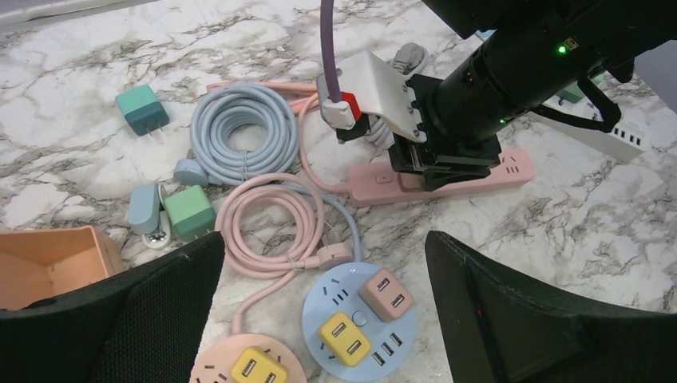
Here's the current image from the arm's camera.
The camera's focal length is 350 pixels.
1. Viewed upside down, would the teal plug located at column 140, row 105 look lower in the photo than the yellow plug located at column 339, row 333?
yes
2. If the teal plug located at column 140, row 105 and the round blue socket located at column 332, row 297 are sorted by x with reverse=True, which ends up last, the round blue socket or the teal plug located at column 140, row 105?
the teal plug
3. When the pink power strip is spotted before the teal plug located at column 140, row 105 during a straight side-to-side glance across the photo, toward which side, right or left, is the glance moving?
left
